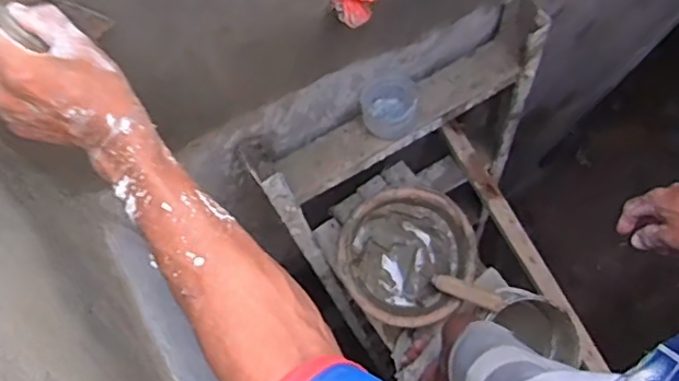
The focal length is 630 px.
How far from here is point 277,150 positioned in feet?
3.369

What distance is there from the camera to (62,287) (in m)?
0.592

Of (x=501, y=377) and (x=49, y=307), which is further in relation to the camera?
(x=501, y=377)

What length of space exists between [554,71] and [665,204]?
1170 millimetres

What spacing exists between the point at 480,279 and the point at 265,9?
2.882 ft

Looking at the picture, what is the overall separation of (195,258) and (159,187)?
0.189 feet

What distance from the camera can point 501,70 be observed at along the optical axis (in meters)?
1.060

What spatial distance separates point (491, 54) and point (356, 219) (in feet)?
1.261

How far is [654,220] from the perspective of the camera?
0.692 meters

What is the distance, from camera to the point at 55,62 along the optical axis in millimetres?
427

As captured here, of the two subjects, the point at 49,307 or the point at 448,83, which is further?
the point at 448,83

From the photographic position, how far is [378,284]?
1.247m

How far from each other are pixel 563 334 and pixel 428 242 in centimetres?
30.1

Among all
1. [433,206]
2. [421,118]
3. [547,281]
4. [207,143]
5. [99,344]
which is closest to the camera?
[99,344]

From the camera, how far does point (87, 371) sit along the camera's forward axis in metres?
0.538

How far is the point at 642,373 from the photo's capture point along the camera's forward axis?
1.234 ft

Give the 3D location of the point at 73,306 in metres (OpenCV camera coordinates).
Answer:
(-0.249, 0.108, 0.589)

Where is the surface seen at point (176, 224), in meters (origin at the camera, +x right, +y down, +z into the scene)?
(-0.113, 0.024, 0.437)

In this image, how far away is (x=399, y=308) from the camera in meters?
1.229

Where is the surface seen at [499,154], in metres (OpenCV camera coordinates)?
(0.369, -0.082, 1.448)

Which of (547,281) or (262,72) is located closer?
(262,72)

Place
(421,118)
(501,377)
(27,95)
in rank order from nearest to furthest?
(27,95) < (501,377) < (421,118)

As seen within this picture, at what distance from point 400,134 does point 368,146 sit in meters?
0.055
